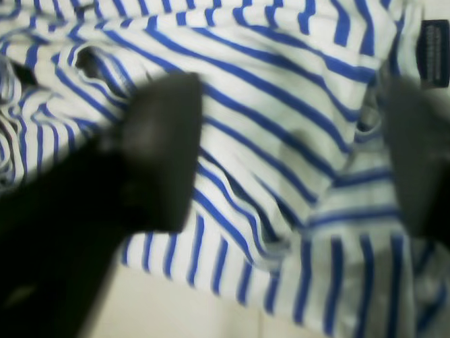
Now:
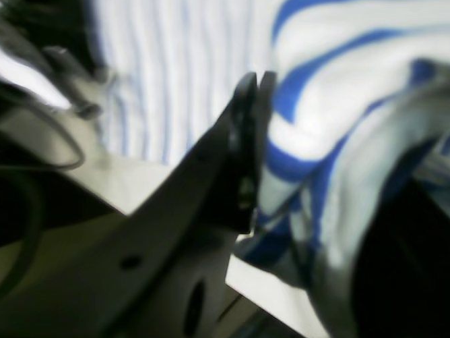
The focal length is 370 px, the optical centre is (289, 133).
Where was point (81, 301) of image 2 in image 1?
on the gripper
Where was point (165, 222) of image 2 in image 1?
on the gripper
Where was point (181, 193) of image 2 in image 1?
on the gripper
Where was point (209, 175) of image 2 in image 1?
on the gripper
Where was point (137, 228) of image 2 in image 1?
on the gripper
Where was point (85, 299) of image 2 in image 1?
on the gripper
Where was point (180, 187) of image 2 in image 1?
on the gripper
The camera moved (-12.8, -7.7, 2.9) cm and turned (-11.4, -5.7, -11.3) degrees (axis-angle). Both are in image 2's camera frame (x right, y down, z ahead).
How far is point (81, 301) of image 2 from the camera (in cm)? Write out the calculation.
Same point in image 1: it moves with the camera, so can't triangulate
Depth by eye ≈ 5.0 cm
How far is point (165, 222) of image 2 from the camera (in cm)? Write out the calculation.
Same point in image 1: it moves with the camera, so can't triangulate
Depth by eye ≈ 6.6 cm
